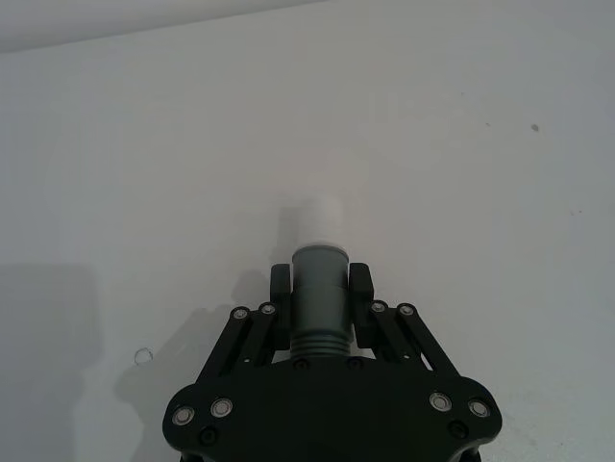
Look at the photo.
How far into the scene is the point at column 296, row 96, counting from the camera? Reply in plain English. -> The z-distance from the camera to the point at column 296, row 96 is 11.7 in.
Depth of the point at column 416, row 126 from the viewer? Reply in plain English. -> The depth at the point at column 416, row 126 is 10.8 in.
Please tell me the depth of the point at column 204, row 298 as seen from the camera. Reply in plain English. -> The range from the camera to the point at column 204, row 298 is 8.5 in.
How far into the scene is the point at column 61, row 307, counting from the camera? Reply in plain English. -> From the lens, the point at column 61, row 307 is about 8.6 in away.
Depth check: is the point at column 58, row 25 in front of the point at column 34, row 117 from the camera's point of view? Return a boolean. -> False
Report the depth value at the point at column 219, row 141. Reply in plain English. -> Looking through the camera, the point at column 219, row 141 is about 11.0 in away.
